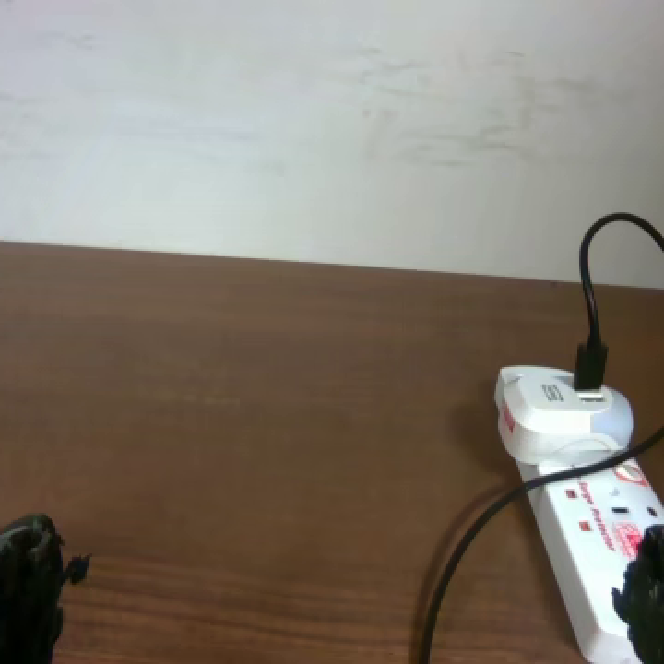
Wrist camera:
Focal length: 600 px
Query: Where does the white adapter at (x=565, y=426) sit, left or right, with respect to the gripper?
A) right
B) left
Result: A
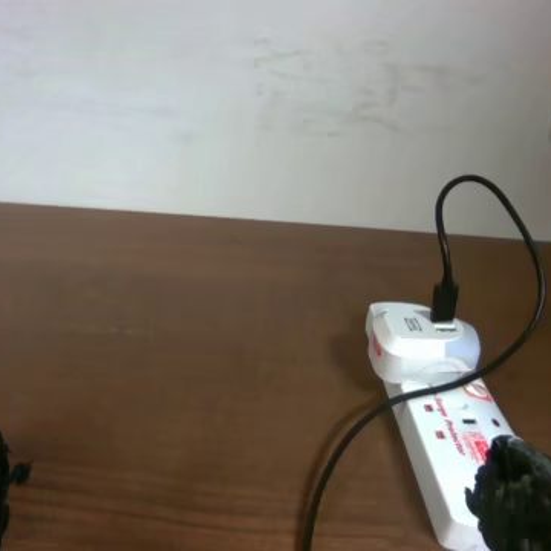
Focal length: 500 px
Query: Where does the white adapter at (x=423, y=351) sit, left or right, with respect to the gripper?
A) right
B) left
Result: A
